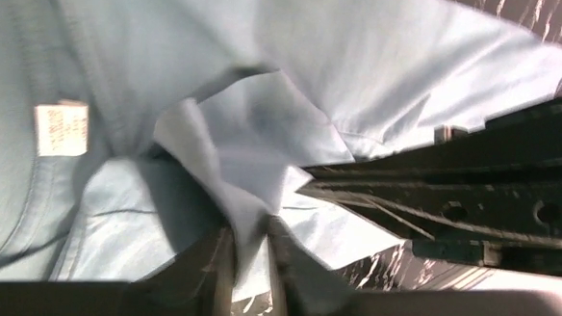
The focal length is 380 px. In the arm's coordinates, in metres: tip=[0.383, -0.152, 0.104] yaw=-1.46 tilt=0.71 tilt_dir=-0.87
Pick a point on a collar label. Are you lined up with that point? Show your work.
Collar label: at (60, 117)
Going straight down, the gripper lands at: (172, 152)
Gap right in the picture ≈ -0.049 m
Gap up in the picture ≈ 0.028 m
Picture right, in the arm's axes = (cos(yaw), sin(yaw)) = (cos(-1.46), sin(-1.46)) = (0.111, -0.994)
Picture up, in the arm's axes = (-sin(yaw), cos(yaw)) = (0.994, 0.111)
Move = gap right × picture right + gap up × picture up = -0.049 × (0.111, -0.994) + 0.028 × (0.994, 0.111) = (0.022, 0.052) m
Target = tip + move = (0.383, -0.152) + (0.022, 0.052) = (0.405, -0.100) m
Length of the move = √(0.022² + 0.052²) = 0.056 m
Lined up (within 0.02 m)? 0.056 ≥ 0.02, so no
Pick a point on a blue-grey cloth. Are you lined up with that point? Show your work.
Blue-grey cloth: at (235, 166)
Going straight down, the gripper lands at: (172, 152)
Gap right in the picture ≈ 0.040 m
Gap up in the picture ≈ -0.021 m
Picture right, in the arm's axes = (cos(yaw), sin(yaw)) = (cos(-1.46), sin(-1.46)) = (0.111, -0.994)
Picture up, in the arm's axes = (-sin(yaw), cos(yaw)) = (0.994, 0.111)
Move = gap right × picture right + gap up × picture up = 0.040 × (0.111, -0.994) + (-0.021) × (0.994, 0.111) = (-0.016, -0.042) m
Target = tip + move = (0.383, -0.152) + (-0.016, -0.042) = (0.367, -0.194) m
Length of the move = √((-0.016)² + (-0.042)²) = 0.045 m
Lined up (within 0.02 m)? 0.045 ≥ 0.02, so no
